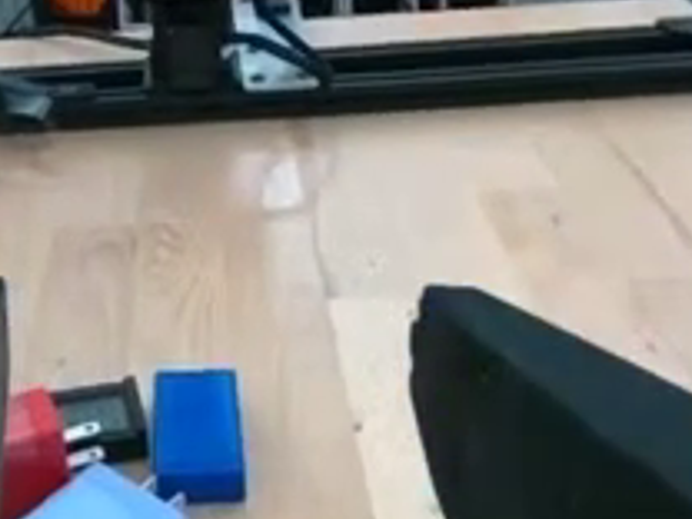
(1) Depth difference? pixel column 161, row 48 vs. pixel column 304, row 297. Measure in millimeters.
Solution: About 156mm
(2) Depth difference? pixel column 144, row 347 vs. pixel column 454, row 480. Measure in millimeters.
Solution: About 397mm
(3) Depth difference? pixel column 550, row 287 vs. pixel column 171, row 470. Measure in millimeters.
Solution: About 135mm
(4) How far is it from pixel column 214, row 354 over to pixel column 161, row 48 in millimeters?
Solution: About 274mm
